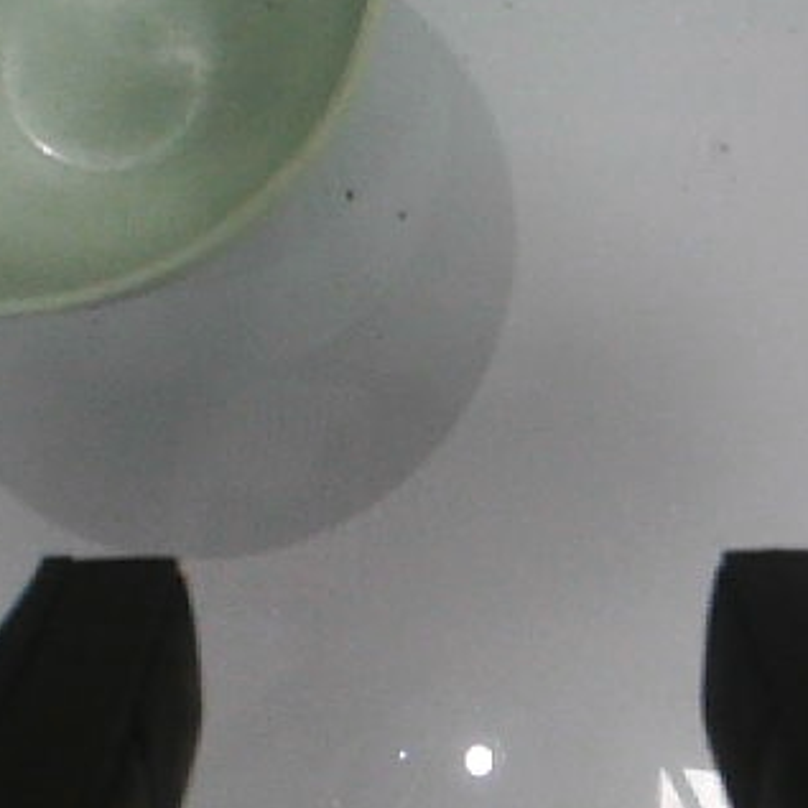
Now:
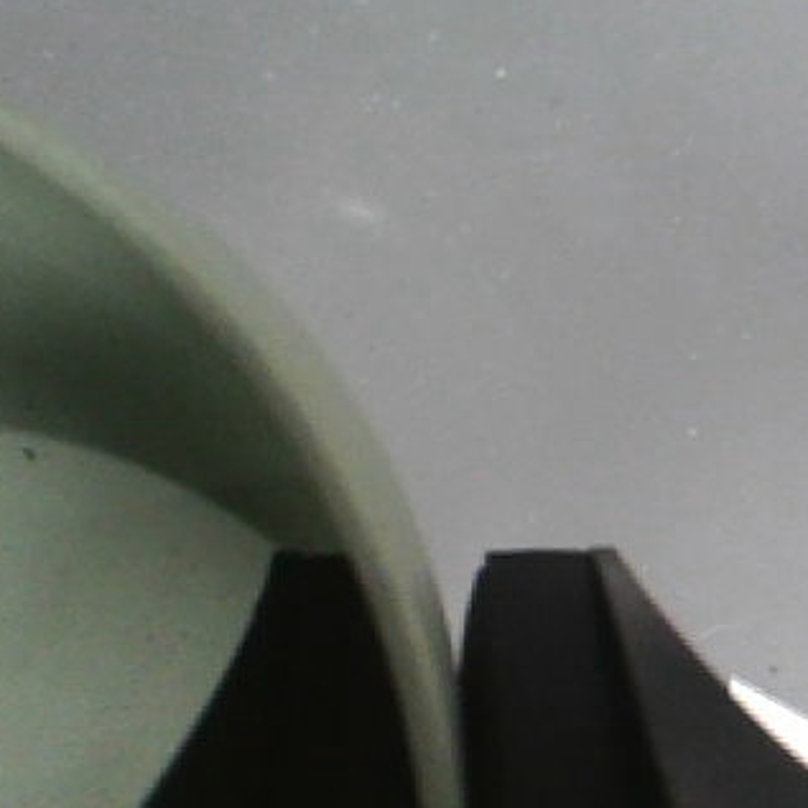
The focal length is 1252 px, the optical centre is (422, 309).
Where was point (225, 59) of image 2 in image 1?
out of view
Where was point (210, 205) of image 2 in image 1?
out of view
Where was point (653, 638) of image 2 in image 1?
on the gripper
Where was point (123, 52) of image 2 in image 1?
out of view
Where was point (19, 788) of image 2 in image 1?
out of view
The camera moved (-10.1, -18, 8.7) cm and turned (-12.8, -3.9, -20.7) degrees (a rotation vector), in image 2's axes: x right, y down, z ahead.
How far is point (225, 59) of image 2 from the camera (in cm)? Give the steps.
Same point in image 1: out of view, so can't triangulate
Estimated depth: about 19.5 cm
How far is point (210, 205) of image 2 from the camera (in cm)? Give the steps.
Same point in image 1: out of view, so can't triangulate
Estimated depth: about 19.5 cm
